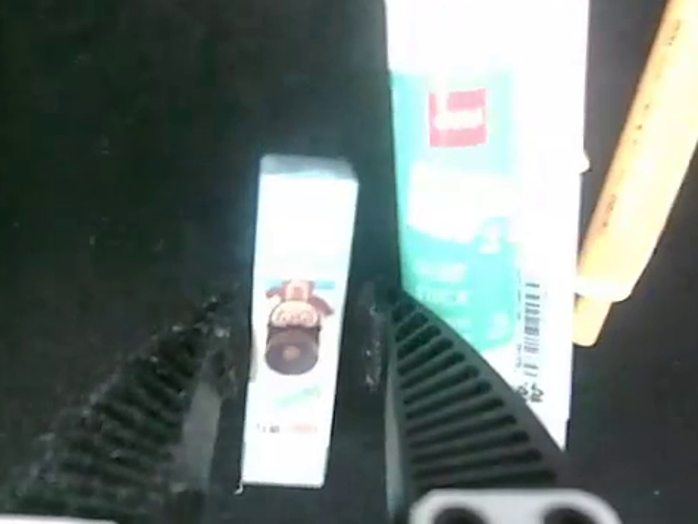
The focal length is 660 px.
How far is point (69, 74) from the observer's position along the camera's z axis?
0.111m

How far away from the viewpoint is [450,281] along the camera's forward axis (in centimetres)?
11.7

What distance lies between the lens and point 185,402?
0.331 feet

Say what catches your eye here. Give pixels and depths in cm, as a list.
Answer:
- yellow pencil (666, 99): 11.4 cm
- small white eraser (301, 238): 11.1 cm

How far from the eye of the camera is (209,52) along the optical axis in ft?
0.364

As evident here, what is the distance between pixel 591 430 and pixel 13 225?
12.2 centimetres

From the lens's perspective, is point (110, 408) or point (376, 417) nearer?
point (110, 408)

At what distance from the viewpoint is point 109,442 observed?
92 millimetres

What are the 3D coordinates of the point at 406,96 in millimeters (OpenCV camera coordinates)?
(9, -27, 109)

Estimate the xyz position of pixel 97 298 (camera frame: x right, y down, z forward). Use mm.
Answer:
(-48, 7, 126)

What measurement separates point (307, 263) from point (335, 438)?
4.7cm

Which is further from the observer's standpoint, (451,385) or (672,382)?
(672,382)

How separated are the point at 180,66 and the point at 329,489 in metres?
0.093

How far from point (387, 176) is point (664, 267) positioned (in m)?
0.057

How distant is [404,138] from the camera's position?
0.367 feet

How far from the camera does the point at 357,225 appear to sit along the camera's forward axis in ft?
0.408

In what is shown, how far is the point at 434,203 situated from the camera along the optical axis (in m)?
0.113
